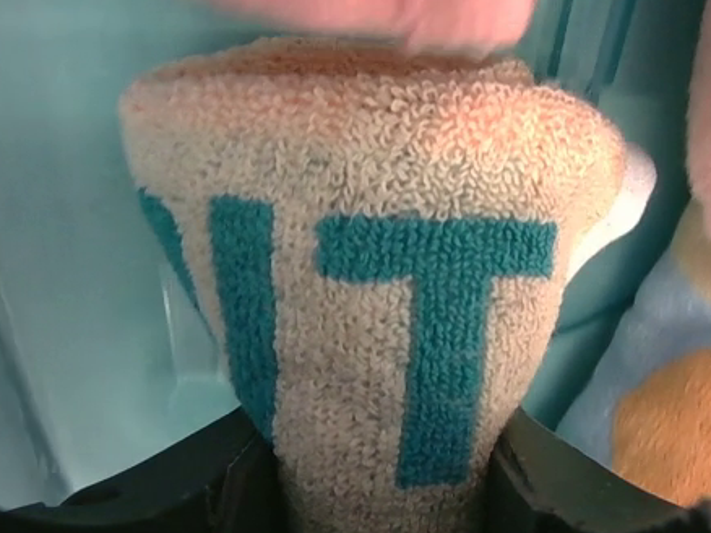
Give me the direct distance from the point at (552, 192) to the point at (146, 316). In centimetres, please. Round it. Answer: The distance is about 10 centimetres.
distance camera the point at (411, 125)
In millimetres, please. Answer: 73 millimetres from the camera.
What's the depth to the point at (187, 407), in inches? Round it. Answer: Looks like 6 inches.
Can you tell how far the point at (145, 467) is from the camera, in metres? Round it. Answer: The depth is 0.09 metres.
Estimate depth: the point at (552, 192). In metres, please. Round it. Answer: Estimated at 0.08 metres.
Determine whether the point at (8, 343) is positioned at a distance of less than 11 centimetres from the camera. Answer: no
